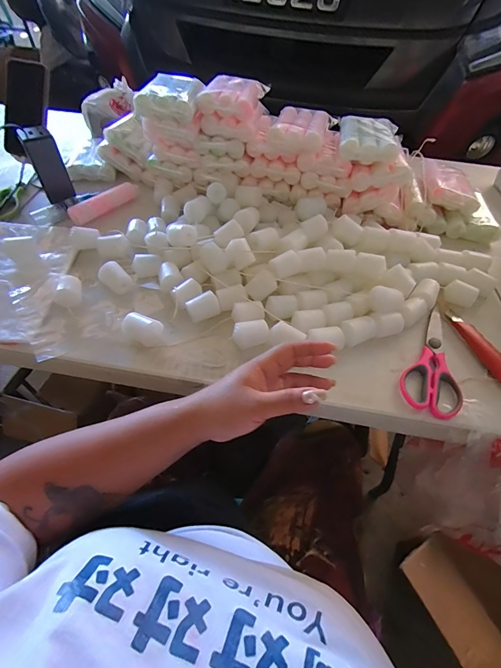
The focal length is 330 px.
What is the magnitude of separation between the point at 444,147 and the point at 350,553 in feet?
4.105

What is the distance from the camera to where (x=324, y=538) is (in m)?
0.443

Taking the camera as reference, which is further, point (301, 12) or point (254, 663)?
point (301, 12)

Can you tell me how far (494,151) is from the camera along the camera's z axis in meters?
1.274

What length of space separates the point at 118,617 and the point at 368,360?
39.0 cm

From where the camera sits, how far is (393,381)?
45.2 centimetres

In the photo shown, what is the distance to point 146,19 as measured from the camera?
107.3 centimetres

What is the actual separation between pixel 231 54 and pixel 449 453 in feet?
4.105

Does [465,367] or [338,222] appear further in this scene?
[338,222]

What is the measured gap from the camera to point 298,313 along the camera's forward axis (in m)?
0.486

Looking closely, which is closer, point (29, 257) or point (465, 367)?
point (465, 367)

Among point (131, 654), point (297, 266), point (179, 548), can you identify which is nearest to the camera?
point (131, 654)

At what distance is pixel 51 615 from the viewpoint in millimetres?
184

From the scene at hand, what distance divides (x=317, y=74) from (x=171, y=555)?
4.171 feet

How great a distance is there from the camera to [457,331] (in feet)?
1.647

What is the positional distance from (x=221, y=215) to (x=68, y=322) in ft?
1.107

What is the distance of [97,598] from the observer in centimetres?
19.8

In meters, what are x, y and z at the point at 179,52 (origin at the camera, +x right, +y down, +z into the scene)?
(-0.235, -0.941, 1.091)

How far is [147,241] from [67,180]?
10.91 inches

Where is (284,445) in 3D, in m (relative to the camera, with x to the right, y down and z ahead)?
(0.067, 0.218, 0.640)

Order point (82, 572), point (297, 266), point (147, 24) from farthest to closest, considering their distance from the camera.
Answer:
point (147, 24) → point (297, 266) → point (82, 572)

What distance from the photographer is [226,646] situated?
0.646 feet

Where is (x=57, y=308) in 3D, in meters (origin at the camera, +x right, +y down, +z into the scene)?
(-0.291, -0.038, 0.493)
